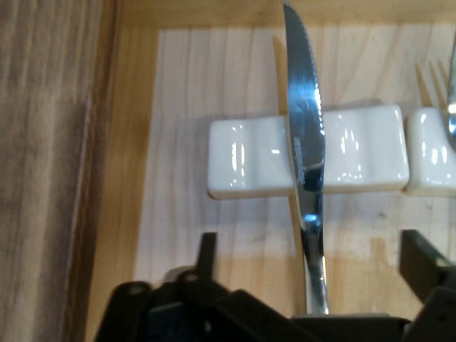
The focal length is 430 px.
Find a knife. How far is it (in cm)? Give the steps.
Location: (306, 131)
Endpoints: (291, 159), (324, 157)
Size in the image = √((324 - 291)² + (159 - 157)²) = 33 px
Physical size ≈ 1.7 cm
Distance = focal length · physical size / size in the image = 430 · 1.7 / 33 = 22.2 cm
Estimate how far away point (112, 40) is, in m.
0.17
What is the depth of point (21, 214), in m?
0.16
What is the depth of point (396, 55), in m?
0.25
